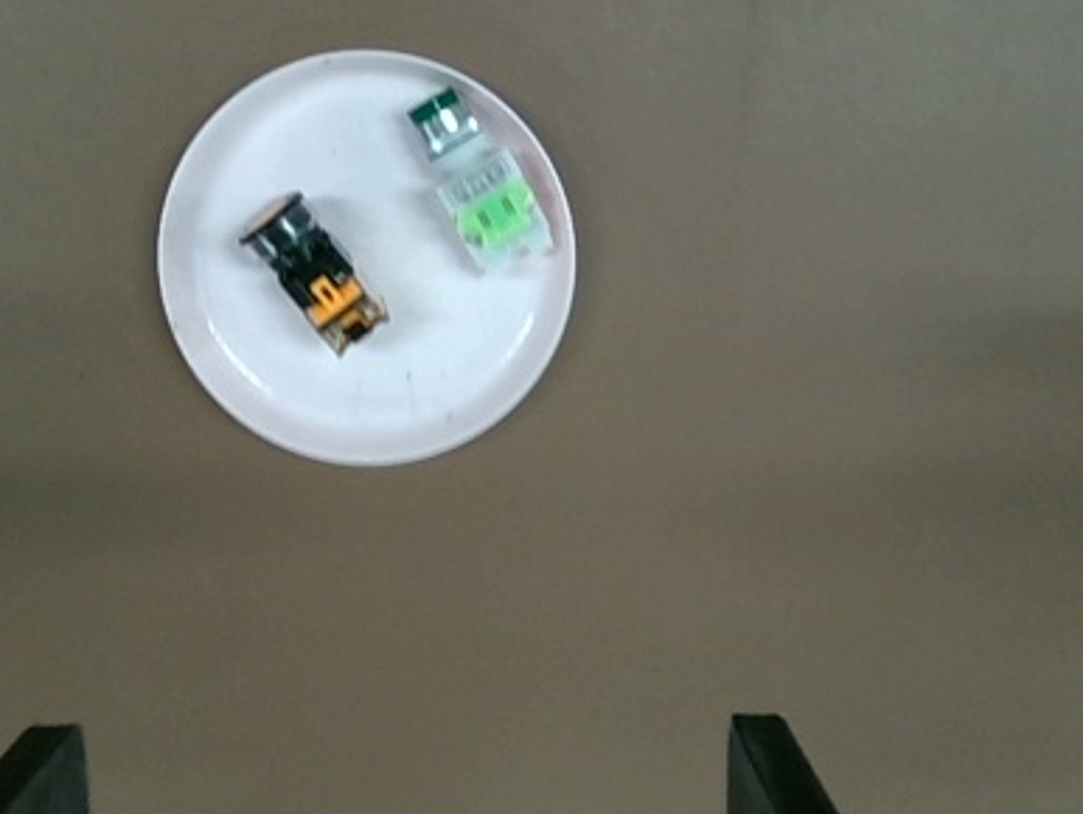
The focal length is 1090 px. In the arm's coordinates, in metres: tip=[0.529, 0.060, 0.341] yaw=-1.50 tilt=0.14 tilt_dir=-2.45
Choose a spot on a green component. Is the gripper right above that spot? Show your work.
Green component: at (495, 217)
Where the gripper would land: (400, 321)
Error right in the image ≈ 0.043 m
Error up in the image ≈ 0.049 m
Image right, in the arm's axes = (cos(yaw), sin(yaw)) = (cos(-1.50), sin(-1.50)) = (0.071, -0.997)
Image up, in the arm's axes = (-sin(yaw), cos(yaw)) = (0.997, 0.071)
Move = error right * image right + error up * image up = 0.043 * (0.071, -0.997) + 0.049 * (0.997, 0.071) = (0.052, -0.039) m
New position = tip + move = (0.529, 0.060) + (0.052, -0.039) = (0.581, 0.021) m
Length of the move = sqrt(0.052^2 + (-0.039)^2) = 0.065 m
Lined up (within 0.02 m)? 0.065 >= 0.02, so no
